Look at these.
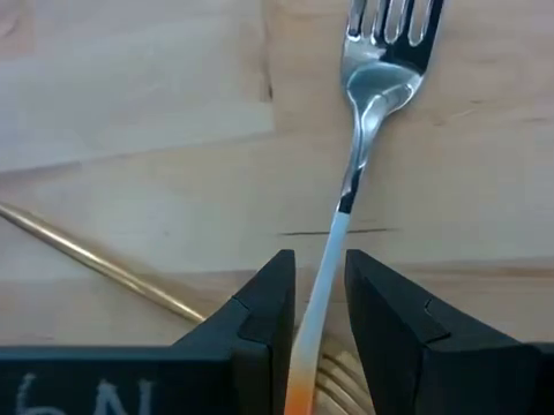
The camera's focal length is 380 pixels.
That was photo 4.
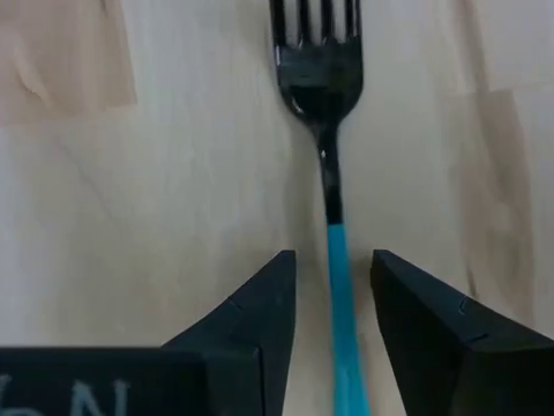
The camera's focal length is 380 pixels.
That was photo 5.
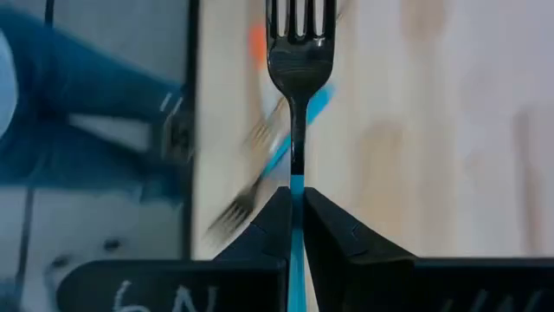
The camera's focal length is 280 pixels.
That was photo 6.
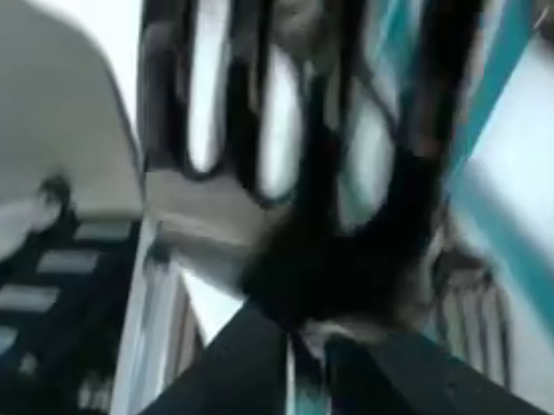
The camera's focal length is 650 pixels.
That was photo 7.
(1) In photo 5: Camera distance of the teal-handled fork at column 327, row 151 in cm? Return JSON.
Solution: {"answer_cm": 11.0}
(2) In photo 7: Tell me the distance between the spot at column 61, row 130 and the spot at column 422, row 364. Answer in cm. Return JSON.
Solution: {"answer_cm": 134.7}
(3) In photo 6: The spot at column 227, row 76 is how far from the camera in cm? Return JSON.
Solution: {"answer_cm": 33.4}
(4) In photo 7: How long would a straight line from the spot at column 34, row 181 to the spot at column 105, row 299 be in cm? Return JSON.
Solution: {"answer_cm": 111.2}
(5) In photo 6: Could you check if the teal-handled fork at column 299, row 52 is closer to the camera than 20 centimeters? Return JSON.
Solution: {"answer": true}
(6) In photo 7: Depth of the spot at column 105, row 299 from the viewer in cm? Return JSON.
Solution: {"answer_cm": 39.4}
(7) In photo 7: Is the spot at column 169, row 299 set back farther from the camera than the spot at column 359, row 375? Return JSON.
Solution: {"answer": true}
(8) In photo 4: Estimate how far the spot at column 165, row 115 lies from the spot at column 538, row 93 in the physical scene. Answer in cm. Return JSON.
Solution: {"answer_cm": 12.0}
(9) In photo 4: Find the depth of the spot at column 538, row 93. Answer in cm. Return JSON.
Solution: {"answer_cm": 10.3}
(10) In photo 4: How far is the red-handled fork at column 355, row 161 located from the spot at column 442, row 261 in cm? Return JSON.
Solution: {"answer_cm": 4.2}
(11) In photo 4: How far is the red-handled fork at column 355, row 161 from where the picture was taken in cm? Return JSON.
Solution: {"answer_cm": 11.9}
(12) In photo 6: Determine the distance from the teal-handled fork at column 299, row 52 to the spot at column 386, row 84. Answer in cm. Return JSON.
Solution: {"answer_cm": 20.5}
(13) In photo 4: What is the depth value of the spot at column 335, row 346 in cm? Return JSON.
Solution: {"answer_cm": 12.9}
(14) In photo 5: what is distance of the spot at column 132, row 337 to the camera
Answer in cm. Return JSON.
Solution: {"answer_cm": 11.8}
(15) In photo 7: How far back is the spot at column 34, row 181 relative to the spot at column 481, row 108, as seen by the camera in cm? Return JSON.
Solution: {"answer_cm": 123.7}
